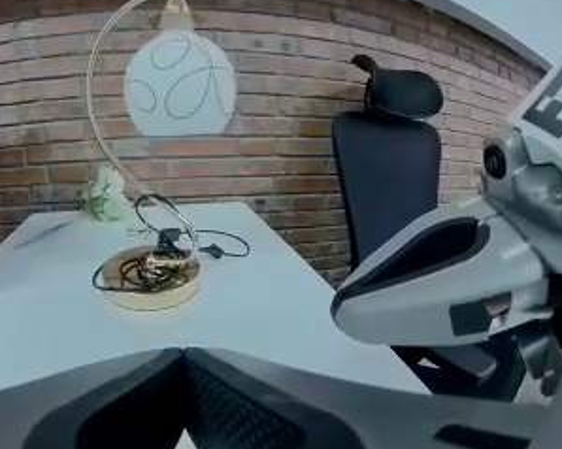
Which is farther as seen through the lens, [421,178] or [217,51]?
[421,178]

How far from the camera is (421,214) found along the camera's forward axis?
922 millimetres

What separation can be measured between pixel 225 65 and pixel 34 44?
0.666 meters

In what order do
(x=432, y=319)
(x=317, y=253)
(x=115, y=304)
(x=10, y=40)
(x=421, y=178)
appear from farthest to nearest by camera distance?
(x=317, y=253) > (x=421, y=178) > (x=10, y=40) > (x=115, y=304) > (x=432, y=319)

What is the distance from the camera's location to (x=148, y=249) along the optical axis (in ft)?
1.446

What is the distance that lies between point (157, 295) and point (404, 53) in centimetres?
113.3

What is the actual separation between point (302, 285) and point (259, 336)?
0.139 m

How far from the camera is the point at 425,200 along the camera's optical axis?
929 millimetres

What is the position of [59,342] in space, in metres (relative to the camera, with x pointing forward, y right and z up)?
(0.251, -0.248, -0.147)

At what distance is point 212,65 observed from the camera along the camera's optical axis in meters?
0.258

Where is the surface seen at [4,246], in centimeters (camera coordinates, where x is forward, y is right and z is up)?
(40.1, -55.6, -5.4)

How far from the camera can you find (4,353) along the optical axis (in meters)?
0.206

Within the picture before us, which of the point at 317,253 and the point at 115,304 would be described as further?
the point at 317,253

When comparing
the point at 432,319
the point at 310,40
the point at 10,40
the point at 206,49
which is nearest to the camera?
the point at 432,319

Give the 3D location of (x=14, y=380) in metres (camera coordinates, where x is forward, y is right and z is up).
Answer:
(0.186, -0.257, -0.171)

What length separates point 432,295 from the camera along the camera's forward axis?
123mm

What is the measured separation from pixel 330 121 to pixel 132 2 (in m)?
0.745

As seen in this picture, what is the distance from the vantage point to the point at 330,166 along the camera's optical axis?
3.224ft

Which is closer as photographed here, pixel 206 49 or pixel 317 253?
pixel 206 49

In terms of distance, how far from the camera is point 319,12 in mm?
782

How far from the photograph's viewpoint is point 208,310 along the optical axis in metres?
0.370

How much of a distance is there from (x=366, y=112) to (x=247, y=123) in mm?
340

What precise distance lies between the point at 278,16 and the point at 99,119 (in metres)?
0.602
